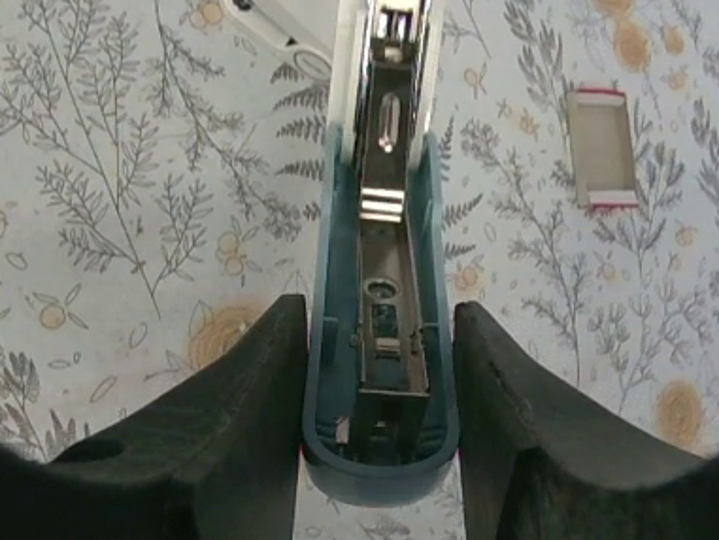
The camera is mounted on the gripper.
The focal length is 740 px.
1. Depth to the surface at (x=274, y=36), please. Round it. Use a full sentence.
The depth of the surface at (x=274, y=36) is 34cm.
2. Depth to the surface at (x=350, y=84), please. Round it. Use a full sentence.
The depth of the surface at (x=350, y=84) is 18cm.
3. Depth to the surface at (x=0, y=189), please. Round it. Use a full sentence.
The depth of the surface at (x=0, y=189) is 29cm.
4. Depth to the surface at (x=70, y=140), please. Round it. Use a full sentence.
The depth of the surface at (x=70, y=140) is 30cm.
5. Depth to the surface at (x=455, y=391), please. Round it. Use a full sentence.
The depth of the surface at (x=455, y=391) is 14cm.
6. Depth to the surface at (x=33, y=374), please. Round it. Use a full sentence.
The depth of the surface at (x=33, y=374) is 29cm.
